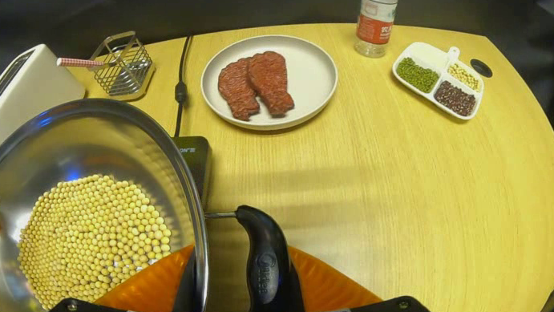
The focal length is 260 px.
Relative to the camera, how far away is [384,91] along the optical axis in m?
0.370

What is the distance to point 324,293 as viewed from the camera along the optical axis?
0.305ft

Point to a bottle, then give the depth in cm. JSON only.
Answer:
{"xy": [376, 4], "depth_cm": 31.1}

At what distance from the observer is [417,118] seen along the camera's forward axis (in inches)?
13.30

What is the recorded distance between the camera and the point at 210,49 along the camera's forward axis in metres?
0.457

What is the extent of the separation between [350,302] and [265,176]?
24.0 centimetres

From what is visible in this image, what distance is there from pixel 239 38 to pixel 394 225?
1.528ft

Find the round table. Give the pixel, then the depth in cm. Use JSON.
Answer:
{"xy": [407, 186], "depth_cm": 29.0}

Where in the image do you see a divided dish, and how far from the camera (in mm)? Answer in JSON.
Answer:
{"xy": [438, 80], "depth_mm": 346}

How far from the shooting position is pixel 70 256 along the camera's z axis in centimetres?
15.9

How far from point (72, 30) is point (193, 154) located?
48.4 cm

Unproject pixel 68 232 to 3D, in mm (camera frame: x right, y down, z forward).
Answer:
(-189, 87, 171)

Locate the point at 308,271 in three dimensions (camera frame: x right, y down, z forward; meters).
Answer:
(0.017, 0.064, 0.114)

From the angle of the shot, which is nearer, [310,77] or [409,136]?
[409,136]

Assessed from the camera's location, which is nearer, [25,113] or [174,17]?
[25,113]

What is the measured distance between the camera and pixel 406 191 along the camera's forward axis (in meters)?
0.287

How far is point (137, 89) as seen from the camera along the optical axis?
37.8 cm

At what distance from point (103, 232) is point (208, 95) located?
10.40 inches

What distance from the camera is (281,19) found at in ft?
1.558

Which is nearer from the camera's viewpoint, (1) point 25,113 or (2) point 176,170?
(2) point 176,170
